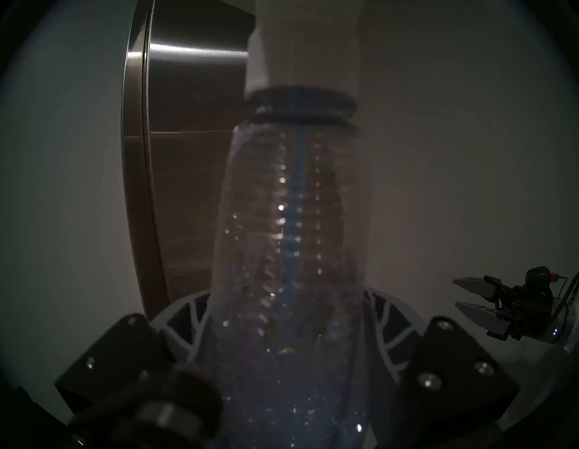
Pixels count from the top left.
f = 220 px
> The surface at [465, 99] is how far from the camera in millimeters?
449 mm
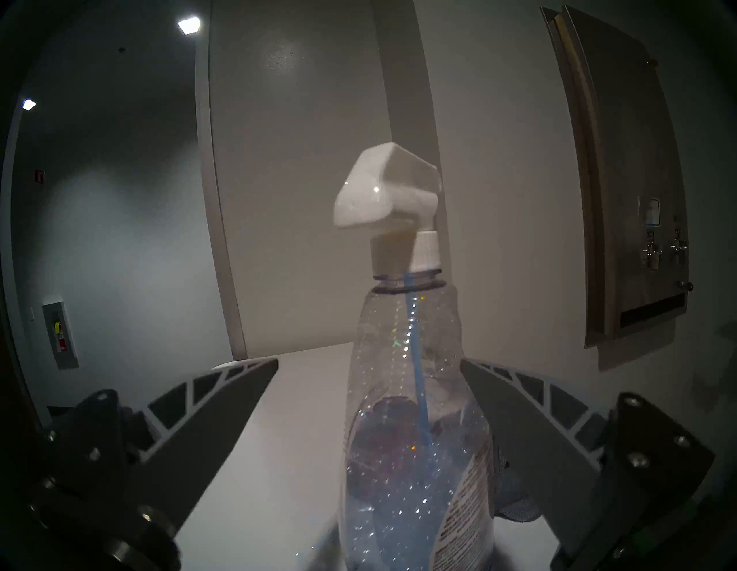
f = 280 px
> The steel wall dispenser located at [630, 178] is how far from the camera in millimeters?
424 mm
